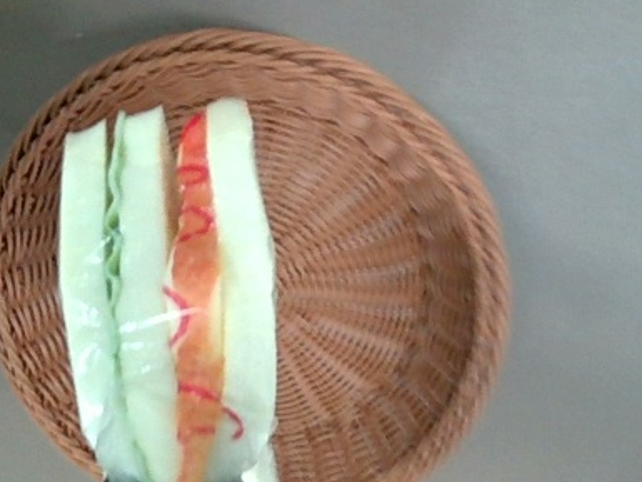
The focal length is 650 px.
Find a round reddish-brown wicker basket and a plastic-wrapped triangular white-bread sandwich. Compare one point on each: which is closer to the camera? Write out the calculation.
Round reddish-brown wicker basket: pixel (392, 292), depth: about 38.1 cm
Plastic-wrapped triangular white-bread sandwich: pixel (164, 242), depth: about 13.9 cm
Depths: 13.9 < 38.1
Closer to the camera: plastic-wrapped triangular white-bread sandwich
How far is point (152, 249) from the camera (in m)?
0.14
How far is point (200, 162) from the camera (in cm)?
14.7
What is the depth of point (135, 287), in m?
0.14
